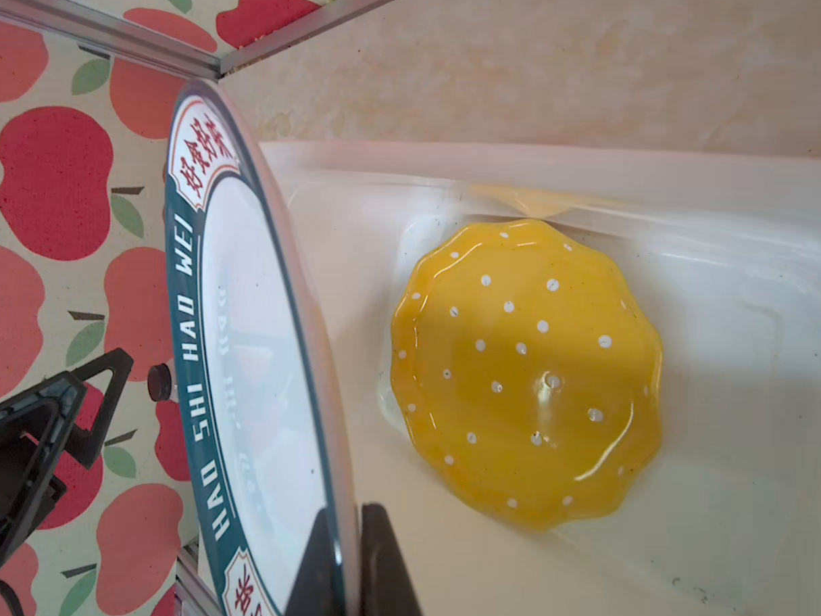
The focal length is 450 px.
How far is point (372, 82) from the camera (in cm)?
45.4
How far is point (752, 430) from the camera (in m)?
0.24
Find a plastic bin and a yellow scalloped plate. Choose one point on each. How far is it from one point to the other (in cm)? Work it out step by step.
Plastic bin: pixel (785, 564), depth ≈ 23.5 cm
Yellow scalloped plate: pixel (524, 336), depth ≈ 30.4 cm
Gap in the image plane ≈ 14.9 cm
Depth gap = 30.4 - 23.5 = 6.9 cm
Straight-line distance = √(gap in the image plane² + depth gap²) = √(14.9² + 6.9²) = 16.4 cm
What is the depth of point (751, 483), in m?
0.24
